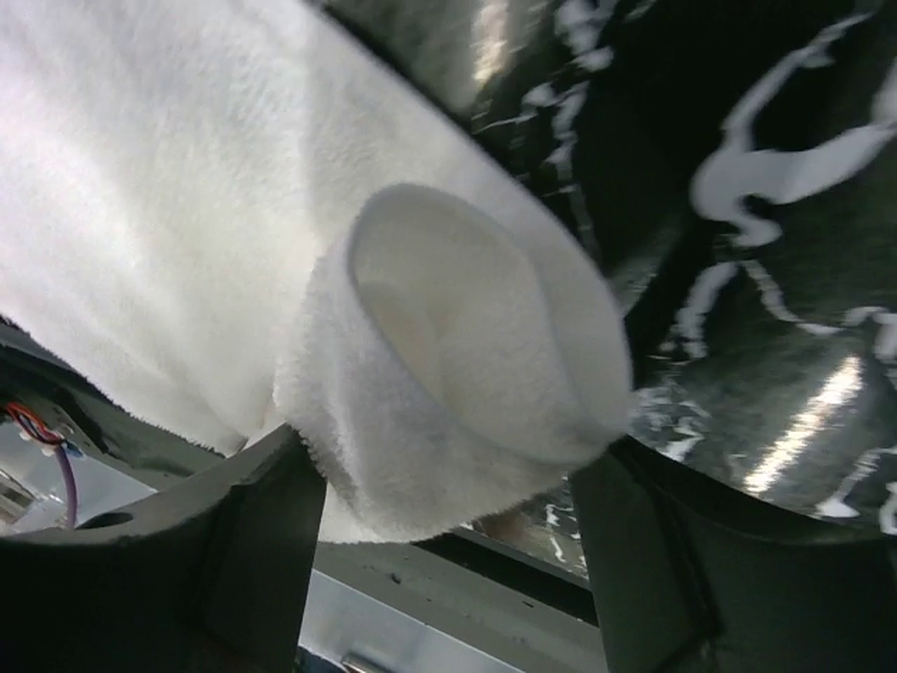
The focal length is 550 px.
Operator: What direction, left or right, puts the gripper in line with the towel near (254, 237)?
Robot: left
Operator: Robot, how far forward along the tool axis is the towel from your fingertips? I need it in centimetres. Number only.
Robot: 3.0
